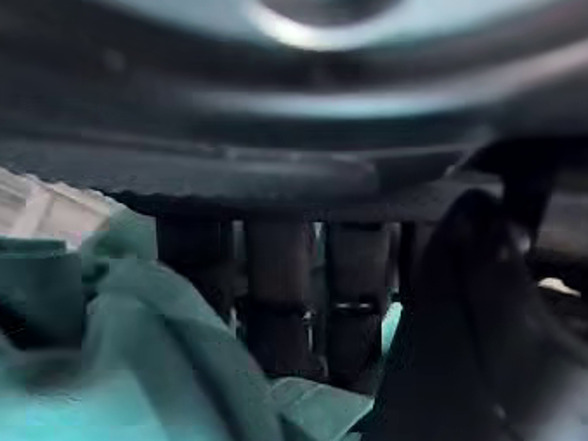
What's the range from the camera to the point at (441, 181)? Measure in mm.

65 millimetres

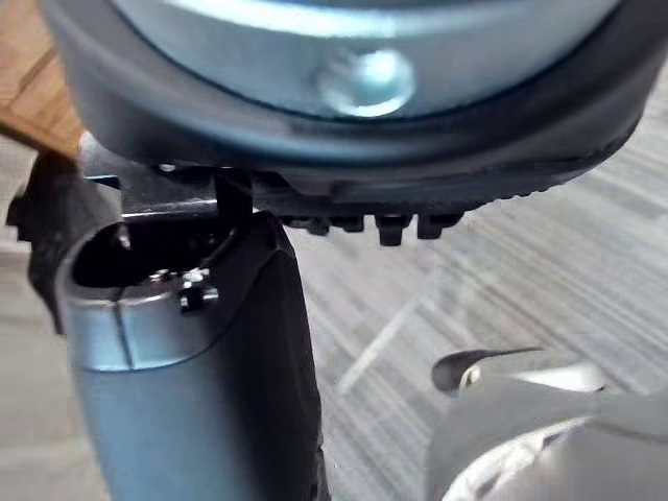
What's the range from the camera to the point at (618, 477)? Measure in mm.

181 millimetres

